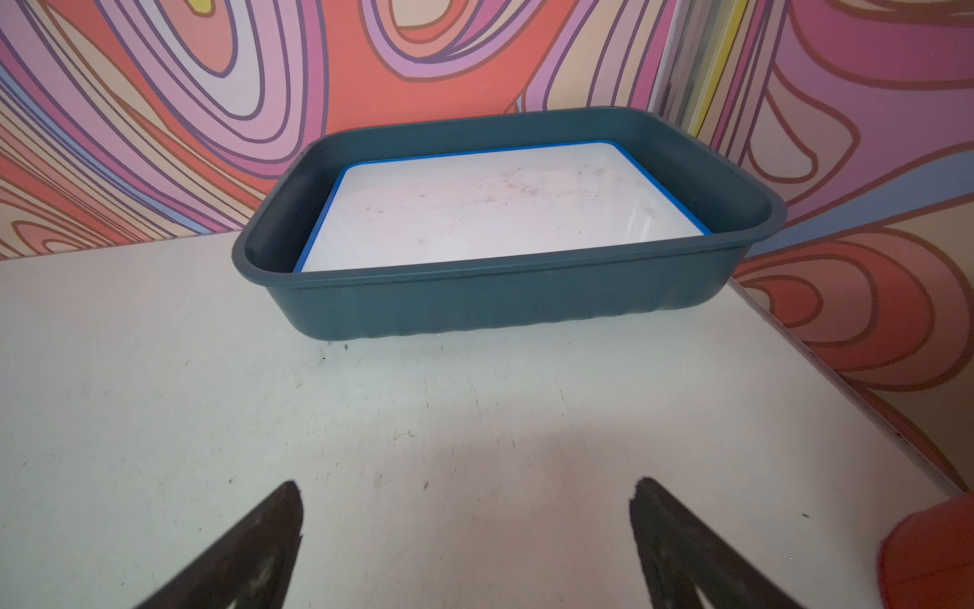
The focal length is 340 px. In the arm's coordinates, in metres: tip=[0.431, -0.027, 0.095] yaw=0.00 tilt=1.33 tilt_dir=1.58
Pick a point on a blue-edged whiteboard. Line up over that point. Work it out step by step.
Blue-edged whiteboard: pixel (519, 201)
Spot straight below the gripper: (479, 586)
Gap right in the image ~ 0.039 m
Gap up in the image ~ 0.246 m
Image right, in the arm's axes = (cos(yaw), sin(yaw)) = (cos(0.00), sin(0.00)) = (1.000, 0.000)
Image up, in the arm's axes = (-sin(yaw), cos(yaw)) = (0.000, 1.000)
Move = gap right * image right + gap up * image up = 0.039 * (1.000, 0.000) + 0.246 * (0.000, 1.000) = (0.039, 0.246) m
New position = tip + move = (0.431, -0.027) + (0.039, 0.246) = (0.470, 0.219) m
Distance to move = sqrt(0.039**2 + 0.246**2) = 0.249 m
Already lined up (within 0.02 m)? 0.249 >= 0.02, so no
